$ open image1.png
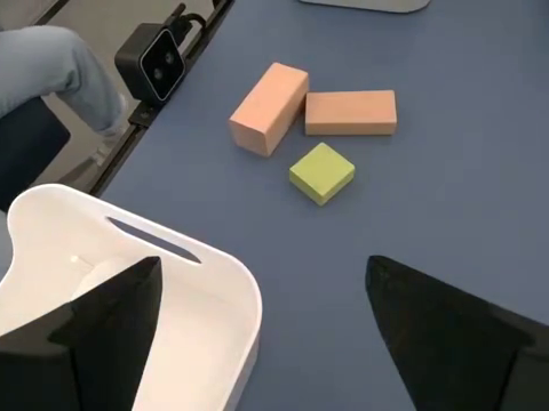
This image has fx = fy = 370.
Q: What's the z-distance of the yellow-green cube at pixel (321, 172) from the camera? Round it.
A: 23 centimeters
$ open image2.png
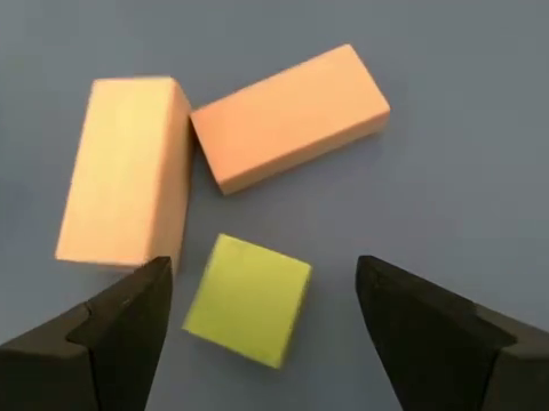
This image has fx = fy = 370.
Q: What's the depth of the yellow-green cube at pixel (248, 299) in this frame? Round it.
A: 10 centimeters
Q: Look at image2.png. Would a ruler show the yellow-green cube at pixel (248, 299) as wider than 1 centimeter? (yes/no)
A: Yes
